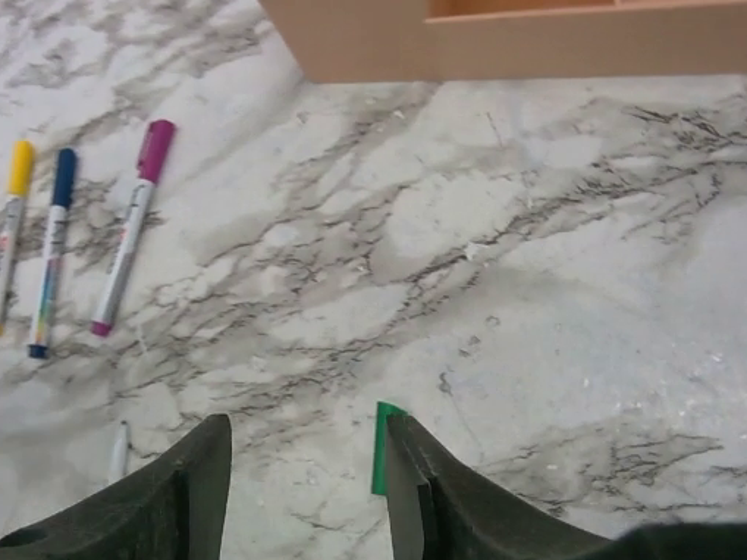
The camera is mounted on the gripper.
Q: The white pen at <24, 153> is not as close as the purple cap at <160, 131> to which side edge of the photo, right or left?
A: right
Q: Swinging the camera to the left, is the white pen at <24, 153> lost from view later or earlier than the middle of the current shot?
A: later
